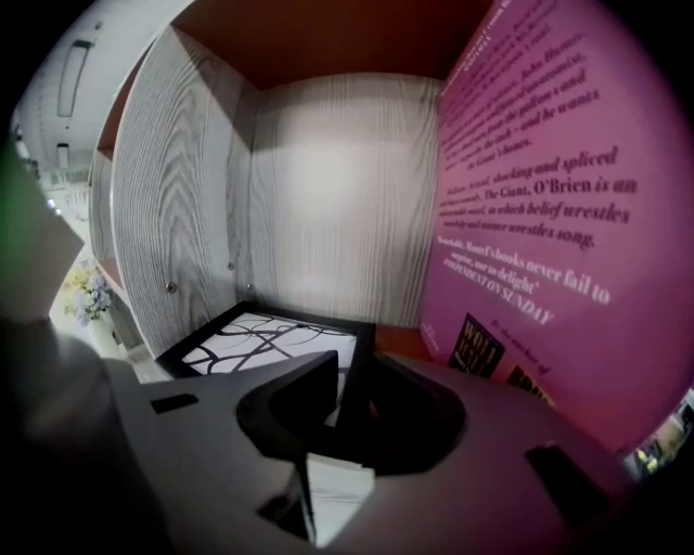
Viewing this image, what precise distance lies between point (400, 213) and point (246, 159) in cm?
17.7

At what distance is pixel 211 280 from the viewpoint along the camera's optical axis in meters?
0.130

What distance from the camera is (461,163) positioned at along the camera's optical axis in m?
0.087

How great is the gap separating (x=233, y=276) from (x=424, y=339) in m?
0.211

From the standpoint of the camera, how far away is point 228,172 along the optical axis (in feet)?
0.410

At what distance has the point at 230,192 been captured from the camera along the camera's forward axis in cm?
13.5

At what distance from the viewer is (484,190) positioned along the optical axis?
0.069 metres

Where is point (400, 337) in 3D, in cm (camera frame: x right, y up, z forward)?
(5.0, -6.4, 15.5)

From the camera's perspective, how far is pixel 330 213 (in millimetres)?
152

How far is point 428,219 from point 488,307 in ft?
0.321

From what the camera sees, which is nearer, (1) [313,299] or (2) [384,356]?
(2) [384,356]

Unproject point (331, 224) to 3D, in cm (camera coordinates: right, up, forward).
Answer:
(-1.9, 4.8, 15.6)

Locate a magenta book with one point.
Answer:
(543, 217)

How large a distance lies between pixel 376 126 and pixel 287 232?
0.451ft

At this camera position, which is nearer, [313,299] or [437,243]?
[437,243]

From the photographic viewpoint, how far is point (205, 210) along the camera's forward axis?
111 millimetres

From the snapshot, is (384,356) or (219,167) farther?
(219,167)

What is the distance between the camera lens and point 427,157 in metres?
0.122
